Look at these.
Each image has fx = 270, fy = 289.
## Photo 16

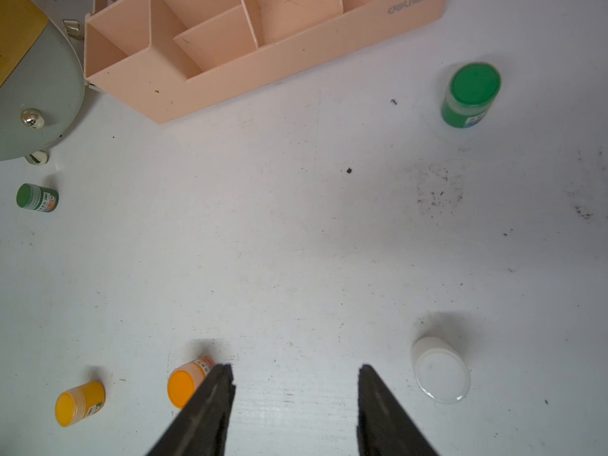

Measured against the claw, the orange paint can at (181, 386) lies left.
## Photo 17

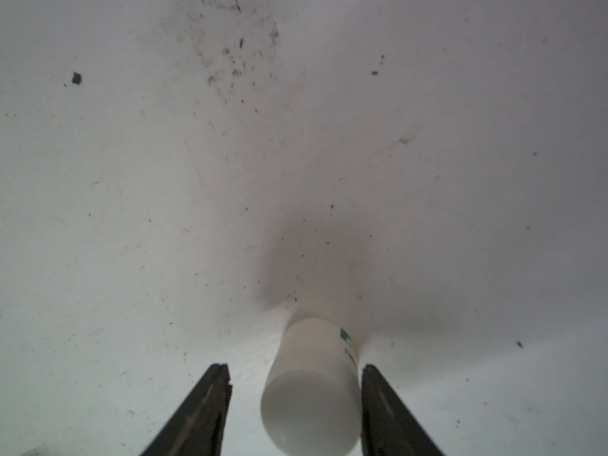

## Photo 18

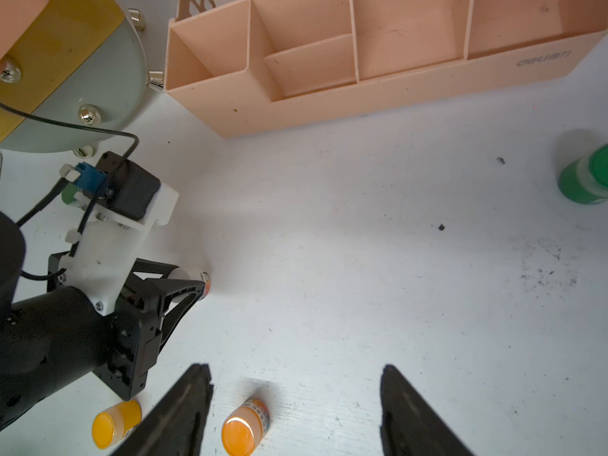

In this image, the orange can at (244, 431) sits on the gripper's left.
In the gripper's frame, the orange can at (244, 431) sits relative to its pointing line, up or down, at sixteen centimetres down.
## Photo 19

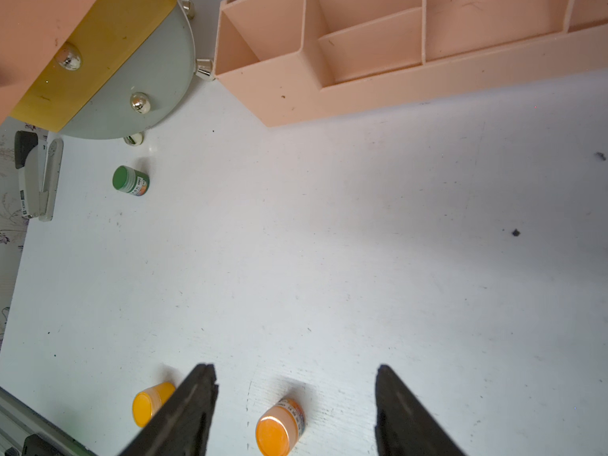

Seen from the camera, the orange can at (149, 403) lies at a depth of twenty-eight centimetres.
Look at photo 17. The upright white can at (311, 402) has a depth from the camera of eight centimetres.
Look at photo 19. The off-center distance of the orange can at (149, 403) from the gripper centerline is fifteen centimetres to the left.
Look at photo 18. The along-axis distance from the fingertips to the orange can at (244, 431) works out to seven centimetres.
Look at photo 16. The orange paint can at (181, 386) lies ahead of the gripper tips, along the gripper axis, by nine centimetres.
